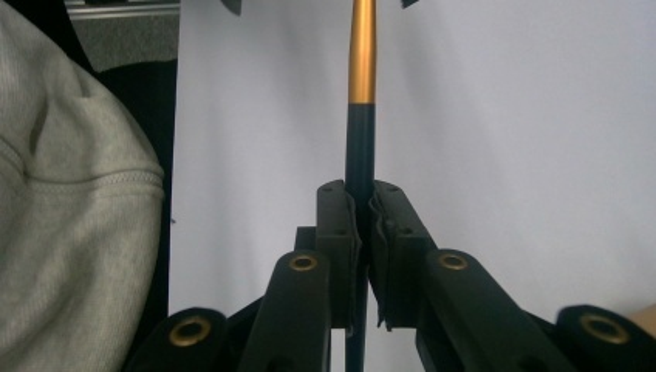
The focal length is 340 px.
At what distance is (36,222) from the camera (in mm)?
212

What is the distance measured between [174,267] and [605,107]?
0.329m

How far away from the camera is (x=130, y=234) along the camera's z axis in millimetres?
231

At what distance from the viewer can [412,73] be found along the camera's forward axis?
260 millimetres

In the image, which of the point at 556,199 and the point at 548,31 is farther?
the point at 548,31

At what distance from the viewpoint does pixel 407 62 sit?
0.866ft

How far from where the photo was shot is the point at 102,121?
0.825 feet

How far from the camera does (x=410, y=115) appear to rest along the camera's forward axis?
0.805ft

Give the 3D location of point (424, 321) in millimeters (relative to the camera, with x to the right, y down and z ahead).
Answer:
(21, 29, 73)

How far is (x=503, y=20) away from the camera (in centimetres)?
28.6

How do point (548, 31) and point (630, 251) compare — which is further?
point (548, 31)

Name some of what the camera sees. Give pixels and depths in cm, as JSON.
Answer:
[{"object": "thin stick", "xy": [359, 93], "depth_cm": 9.1}]

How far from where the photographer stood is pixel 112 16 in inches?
47.52

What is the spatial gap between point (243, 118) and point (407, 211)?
0.592 ft

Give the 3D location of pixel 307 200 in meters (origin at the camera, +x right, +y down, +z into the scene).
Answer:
(-0.013, 0.009, 0.217)

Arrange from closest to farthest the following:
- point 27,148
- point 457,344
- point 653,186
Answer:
point 457,344 < point 27,148 < point 653,186

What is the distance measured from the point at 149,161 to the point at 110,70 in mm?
207

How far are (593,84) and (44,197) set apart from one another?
410 mm
